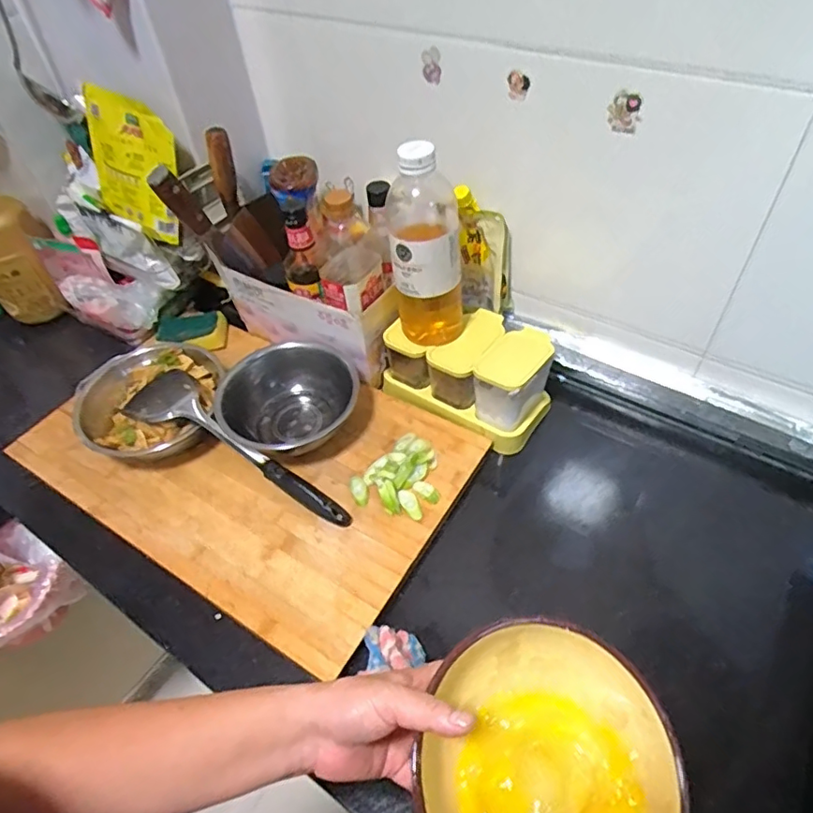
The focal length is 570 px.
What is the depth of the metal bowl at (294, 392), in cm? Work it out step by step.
Opposite edges: (213, 400), (357, 400)
Real span ≈ 18.7 cm
Span in the image = 357 − 213 = 144 px
Distance from the camera = focal length × real span / span in the image = 570 × 18.7 / 144 = 74.0 cm
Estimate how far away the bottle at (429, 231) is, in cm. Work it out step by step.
Opposite edges: (413, 139), (435, 345)
Real span ≈ 24.4 cm
Span in the image = √((435 − 413)² + (345 − 139)²) = 207 px
Distance from the camera = focal length × real span / span in the image = 570 × 24.4 / 207 = 67.2 cm
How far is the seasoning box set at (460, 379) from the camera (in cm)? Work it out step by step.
Opposite edges: (382, 378), (548, 378)
Real span ≈ 21.8 cm
Span in the image = 548 − 382 = 166 px
Distance from the camera = focal length × real span / span in the image = 570 × 21.8 / 166 = 74.9 cm
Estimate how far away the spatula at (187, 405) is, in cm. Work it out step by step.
Opposite edges: (127, 402), (352, 520)
Real span ≈ 30.6 cm
Span in the image = √((352 − 127)² + (520 − 402)²) = 254 px
Distance from the camera = focal length × real span / span in the image = 570 × 30.6 / 254 = 68.7 cm
